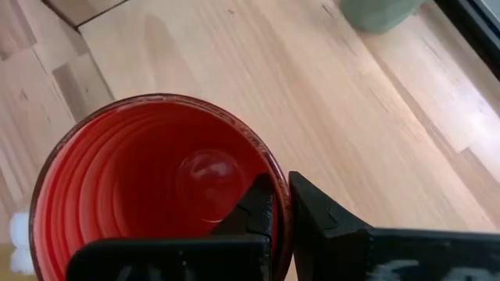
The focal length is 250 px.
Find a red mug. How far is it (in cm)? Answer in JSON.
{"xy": [153, 166], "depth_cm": 13.7}
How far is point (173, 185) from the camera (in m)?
0.146
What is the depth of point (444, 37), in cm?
27.4
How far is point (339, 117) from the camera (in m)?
0.218
